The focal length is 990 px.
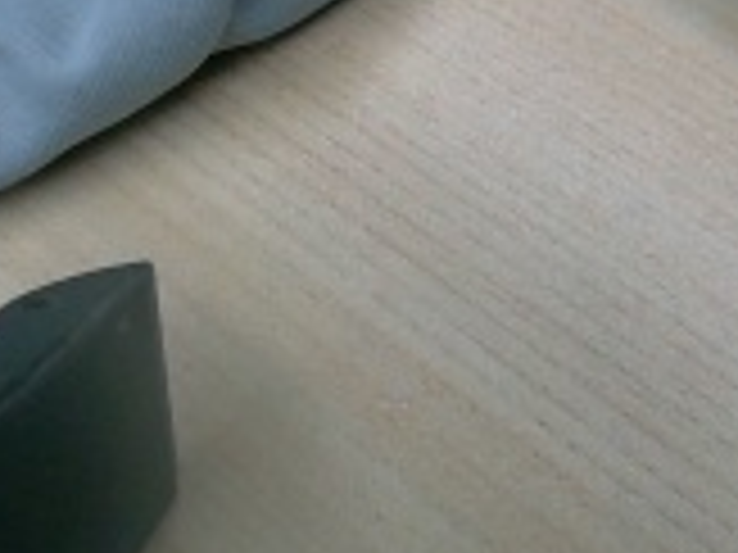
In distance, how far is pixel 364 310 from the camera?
10.8 cm

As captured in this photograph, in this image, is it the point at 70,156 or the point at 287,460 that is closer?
the point at 287,460

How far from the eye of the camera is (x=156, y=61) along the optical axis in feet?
0.377

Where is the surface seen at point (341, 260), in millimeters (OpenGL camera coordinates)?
(-3, 2, -111)

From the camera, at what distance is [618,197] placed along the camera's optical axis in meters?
0.110

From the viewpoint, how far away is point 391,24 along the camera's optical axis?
4.92 inches

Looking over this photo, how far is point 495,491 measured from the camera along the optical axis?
0.098 m

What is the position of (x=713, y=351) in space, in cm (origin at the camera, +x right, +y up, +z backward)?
(3.6, -0.8, -10.0)

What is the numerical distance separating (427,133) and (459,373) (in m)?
0.030

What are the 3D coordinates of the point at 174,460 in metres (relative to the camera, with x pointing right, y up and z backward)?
(-0.018, -0.018, -0.101)

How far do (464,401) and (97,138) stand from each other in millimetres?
55

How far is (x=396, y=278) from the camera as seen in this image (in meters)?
0.109

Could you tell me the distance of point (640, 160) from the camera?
0.365 ft

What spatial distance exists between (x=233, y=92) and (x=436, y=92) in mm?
25

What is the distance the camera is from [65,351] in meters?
0.073

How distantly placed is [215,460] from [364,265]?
0.026 meters

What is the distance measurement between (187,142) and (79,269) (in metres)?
0.019

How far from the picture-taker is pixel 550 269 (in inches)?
4.22
